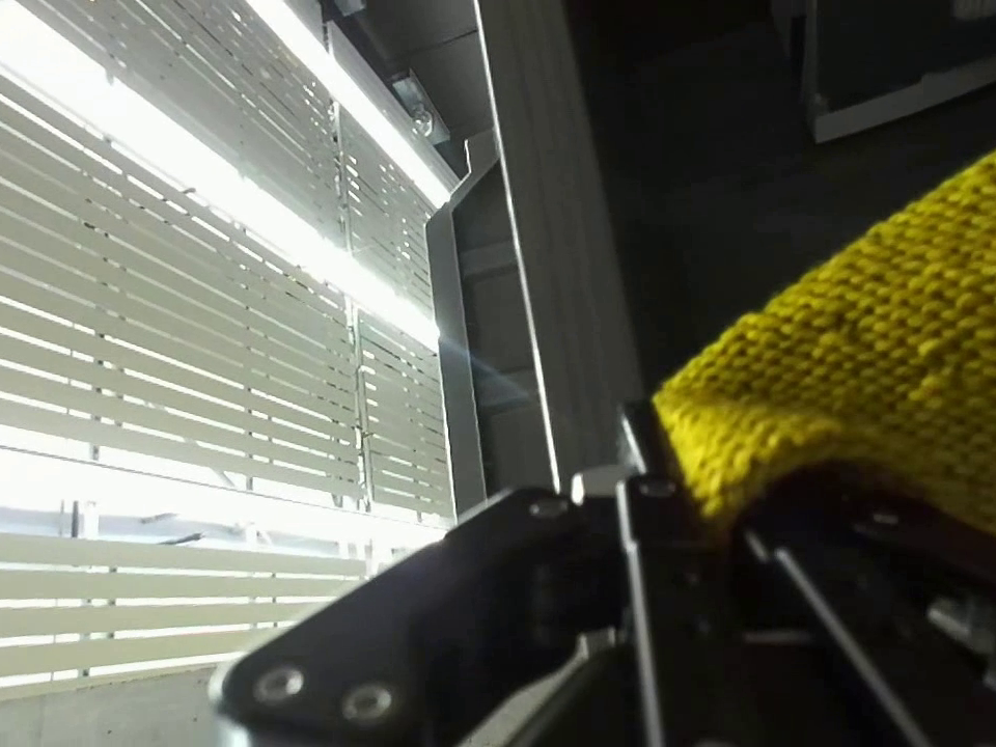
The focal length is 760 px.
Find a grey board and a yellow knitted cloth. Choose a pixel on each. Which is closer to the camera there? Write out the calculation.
Grey board: at (572, 239), depth ≈ 19.0 cm
Yellow knitted cloth: at (981, 332), depth ≈ 12.6 cm
Compare the depths: 12.6 < 19.0
Closer to the camera: yellow knitted cloth
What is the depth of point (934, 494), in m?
0.126
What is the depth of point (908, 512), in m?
0.119
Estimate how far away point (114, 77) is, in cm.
379.5
